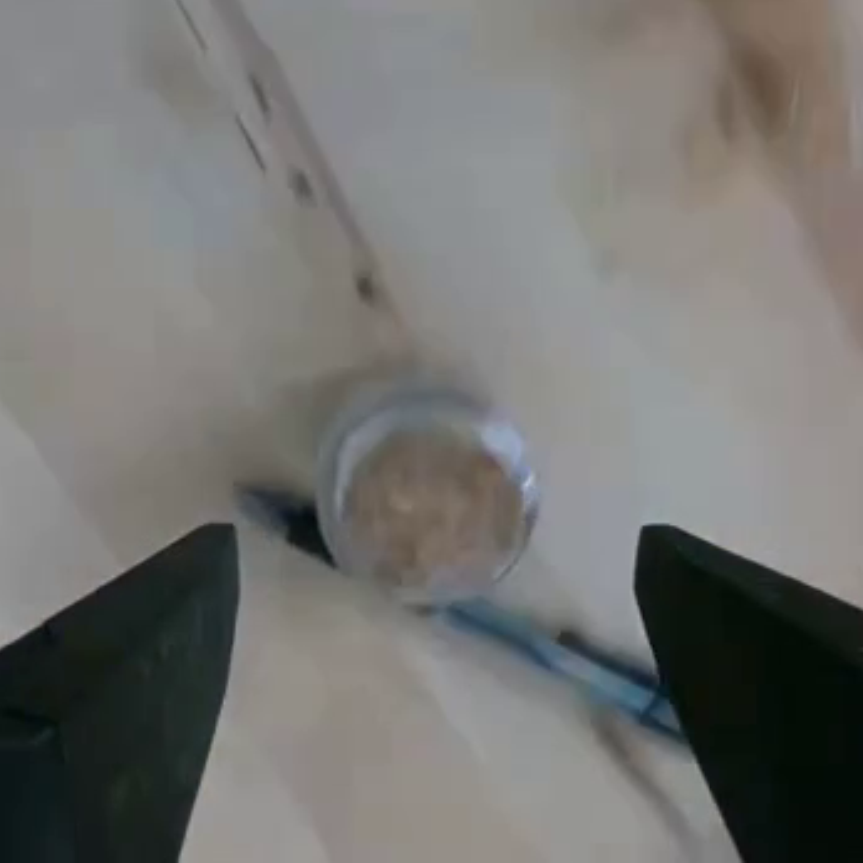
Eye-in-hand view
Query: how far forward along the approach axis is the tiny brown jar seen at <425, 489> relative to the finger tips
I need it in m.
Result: 0.073 m
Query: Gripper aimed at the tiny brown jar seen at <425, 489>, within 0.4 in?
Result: nope
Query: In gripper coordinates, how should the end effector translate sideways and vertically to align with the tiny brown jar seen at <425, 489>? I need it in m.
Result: 0.003 m to the right, then 0.025 m down
